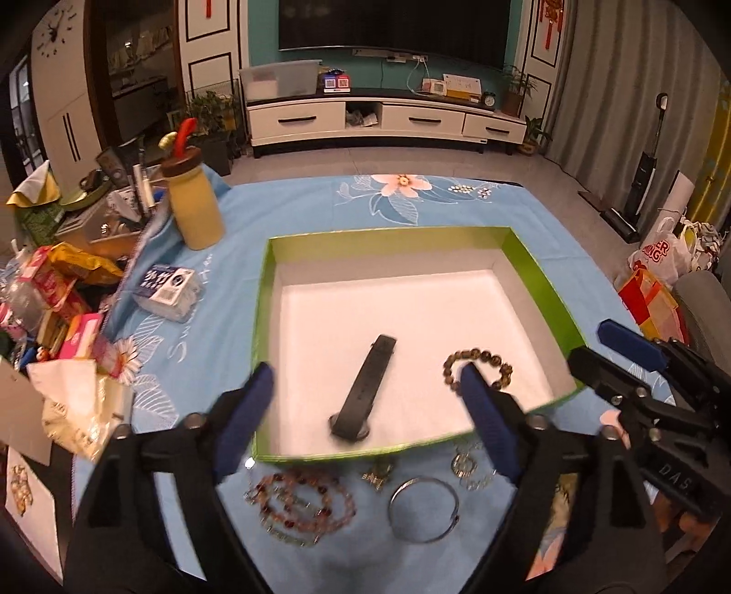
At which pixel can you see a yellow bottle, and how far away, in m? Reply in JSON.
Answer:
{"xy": [194, 215], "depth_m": 0.324}

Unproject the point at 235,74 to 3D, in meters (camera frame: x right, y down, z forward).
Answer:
(-0.874, -1.449, 1.321)

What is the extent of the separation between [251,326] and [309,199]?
0.253 m

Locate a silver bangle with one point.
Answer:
[422,509]

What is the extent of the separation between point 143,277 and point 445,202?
1.578 ft

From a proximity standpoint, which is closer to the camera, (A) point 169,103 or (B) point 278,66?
(B) point 278,66

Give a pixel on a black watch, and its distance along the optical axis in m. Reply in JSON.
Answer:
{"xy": [368, 388], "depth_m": 0.214}

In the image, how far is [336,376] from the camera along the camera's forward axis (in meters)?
0.249

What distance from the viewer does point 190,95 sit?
131.3 centimetres

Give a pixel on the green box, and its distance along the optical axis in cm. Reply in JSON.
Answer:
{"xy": [262, 320], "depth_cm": 21.4}

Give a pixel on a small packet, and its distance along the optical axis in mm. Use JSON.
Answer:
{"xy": [167, 286], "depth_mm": 268}

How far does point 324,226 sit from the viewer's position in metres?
0.400

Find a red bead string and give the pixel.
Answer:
(301, 502)

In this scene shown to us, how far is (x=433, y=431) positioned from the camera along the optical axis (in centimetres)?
21.5

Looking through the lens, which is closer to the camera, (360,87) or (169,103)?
(360,87)

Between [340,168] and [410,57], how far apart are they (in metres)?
1.062

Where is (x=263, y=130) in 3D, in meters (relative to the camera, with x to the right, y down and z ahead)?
(-0.637, -0.989, 1.462)

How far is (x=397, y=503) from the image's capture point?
6.87 inches

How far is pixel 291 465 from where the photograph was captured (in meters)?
0.172

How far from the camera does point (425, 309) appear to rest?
304mm

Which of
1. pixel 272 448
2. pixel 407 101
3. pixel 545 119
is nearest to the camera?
pixel 272 448

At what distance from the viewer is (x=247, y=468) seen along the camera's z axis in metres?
0.185

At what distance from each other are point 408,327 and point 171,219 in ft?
1.150
